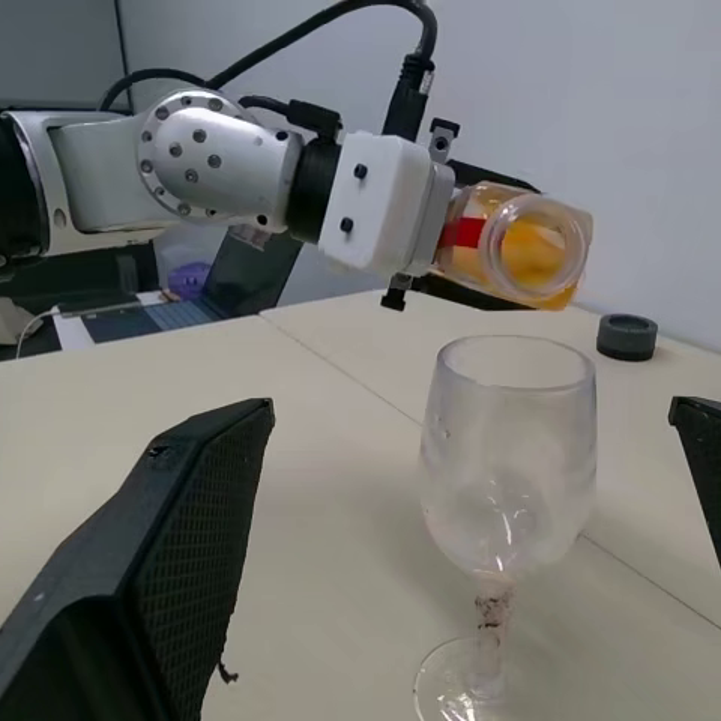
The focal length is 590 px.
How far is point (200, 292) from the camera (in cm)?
118.5
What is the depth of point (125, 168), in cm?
26.3
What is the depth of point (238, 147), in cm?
26.1
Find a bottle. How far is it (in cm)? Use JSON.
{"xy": [512, 244], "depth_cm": 22.7}
